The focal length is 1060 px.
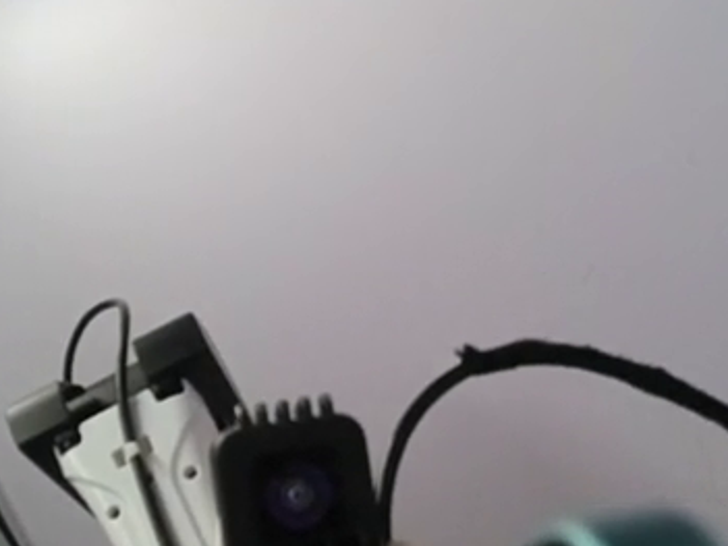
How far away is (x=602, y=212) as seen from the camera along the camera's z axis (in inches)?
28.01

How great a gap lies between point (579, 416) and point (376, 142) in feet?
0.78

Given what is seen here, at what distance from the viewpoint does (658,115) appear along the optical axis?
2.301ft

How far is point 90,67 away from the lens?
2.511 ft

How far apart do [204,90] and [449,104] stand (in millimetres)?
176

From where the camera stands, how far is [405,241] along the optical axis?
0.73 metres

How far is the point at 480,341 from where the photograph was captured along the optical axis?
730 millimetres

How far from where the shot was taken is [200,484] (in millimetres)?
409

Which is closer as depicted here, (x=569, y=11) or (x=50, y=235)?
(x=569, y=11)

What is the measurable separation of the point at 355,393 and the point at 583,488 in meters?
0.17

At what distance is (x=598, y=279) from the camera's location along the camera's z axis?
0.71 metres

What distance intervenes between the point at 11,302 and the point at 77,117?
0.493ft

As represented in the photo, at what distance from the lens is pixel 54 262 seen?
30.68 inches

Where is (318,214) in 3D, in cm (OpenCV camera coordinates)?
(-3.2, -4.1, 74.4)

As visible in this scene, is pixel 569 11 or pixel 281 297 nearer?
pixel 569 11

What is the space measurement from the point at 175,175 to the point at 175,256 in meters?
0.06

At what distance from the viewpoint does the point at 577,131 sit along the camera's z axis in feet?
2.33

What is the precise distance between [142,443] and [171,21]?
16.61 inches

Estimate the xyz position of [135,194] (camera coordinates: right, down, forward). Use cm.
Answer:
(-16.7, -5.8, 76.5)

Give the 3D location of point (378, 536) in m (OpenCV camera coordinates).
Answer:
(0.003, 0.058, 0.229)
